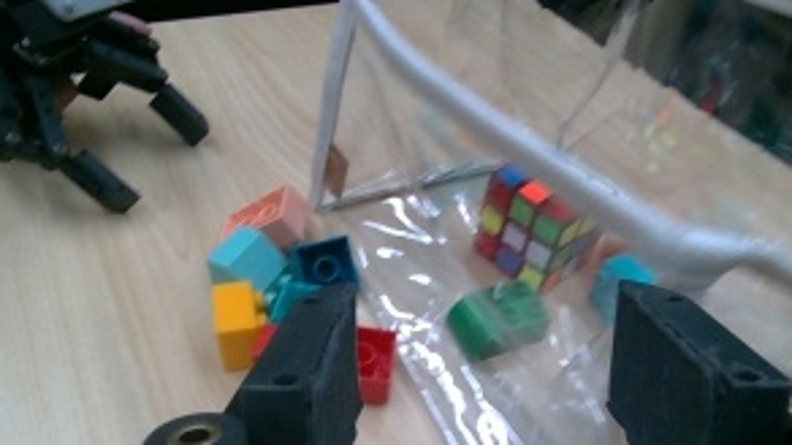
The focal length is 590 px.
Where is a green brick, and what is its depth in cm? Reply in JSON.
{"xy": [500, 318], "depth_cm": 31.6}
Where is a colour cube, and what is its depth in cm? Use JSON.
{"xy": [532, 226], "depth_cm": 33.1}
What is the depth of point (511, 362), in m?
0.319
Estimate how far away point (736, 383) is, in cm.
6.9
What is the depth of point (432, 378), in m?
0.307
